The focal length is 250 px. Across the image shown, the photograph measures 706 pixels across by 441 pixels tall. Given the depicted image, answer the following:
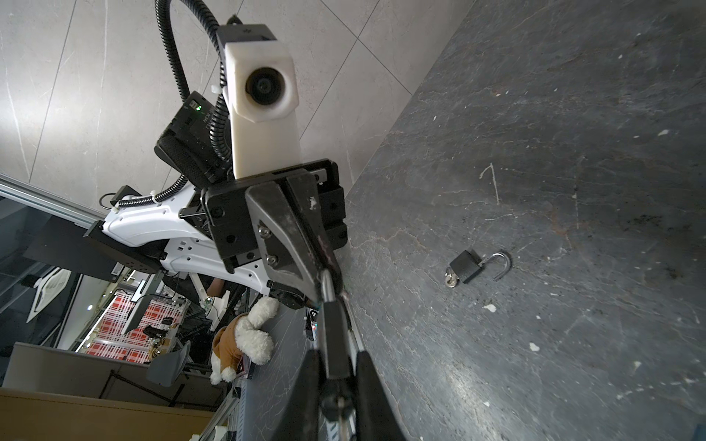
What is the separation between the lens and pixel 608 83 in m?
0.279

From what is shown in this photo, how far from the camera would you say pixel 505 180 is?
1.089ft

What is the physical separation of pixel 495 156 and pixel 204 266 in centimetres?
50.5

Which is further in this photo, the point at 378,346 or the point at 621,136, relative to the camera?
the point at 378,346

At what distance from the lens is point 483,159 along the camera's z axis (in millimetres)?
377

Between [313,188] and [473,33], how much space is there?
0.596 metres

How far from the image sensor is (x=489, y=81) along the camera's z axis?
433 millimetres

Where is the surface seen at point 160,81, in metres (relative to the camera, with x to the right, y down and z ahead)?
(-0.411, -0.304, 0.576)

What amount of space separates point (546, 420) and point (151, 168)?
84.7 cm

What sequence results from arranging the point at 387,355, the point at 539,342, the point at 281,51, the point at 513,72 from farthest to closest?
the point at 513,72 → the point at 387,355 → the point at 539,342 → the point at 281,51

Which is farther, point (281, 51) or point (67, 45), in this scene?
point (67, 45)

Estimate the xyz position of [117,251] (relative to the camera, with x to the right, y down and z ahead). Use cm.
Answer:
(-33.6, 4.4, 37.8)

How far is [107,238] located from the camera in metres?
0.369

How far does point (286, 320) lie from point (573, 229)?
2.066ft

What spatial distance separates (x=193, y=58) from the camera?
1.879 ft

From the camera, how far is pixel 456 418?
26.7 cm

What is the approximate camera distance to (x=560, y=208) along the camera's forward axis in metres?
0.267

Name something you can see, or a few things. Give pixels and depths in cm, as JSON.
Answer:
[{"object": "small dark padlock", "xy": [335, 335], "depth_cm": 8.9}]
